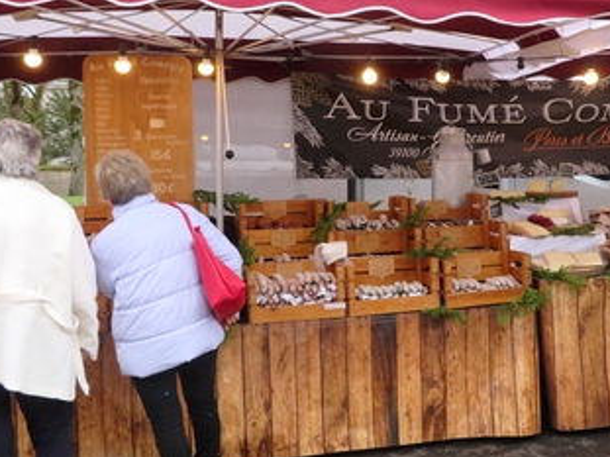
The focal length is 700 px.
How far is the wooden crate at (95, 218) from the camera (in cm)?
451.6
